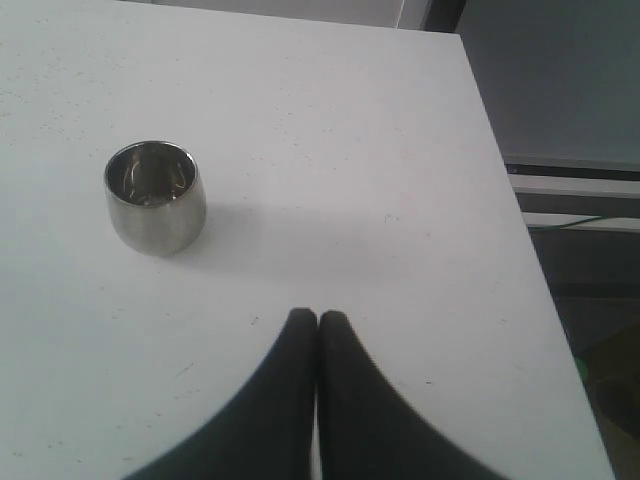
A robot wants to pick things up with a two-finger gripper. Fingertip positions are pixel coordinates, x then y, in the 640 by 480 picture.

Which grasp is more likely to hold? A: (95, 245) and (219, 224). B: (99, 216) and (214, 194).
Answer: B

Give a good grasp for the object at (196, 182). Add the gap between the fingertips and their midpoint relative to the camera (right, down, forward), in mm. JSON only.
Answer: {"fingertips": [[96, 209], [213, 186]], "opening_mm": 90, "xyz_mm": [-129, -17, 394]}

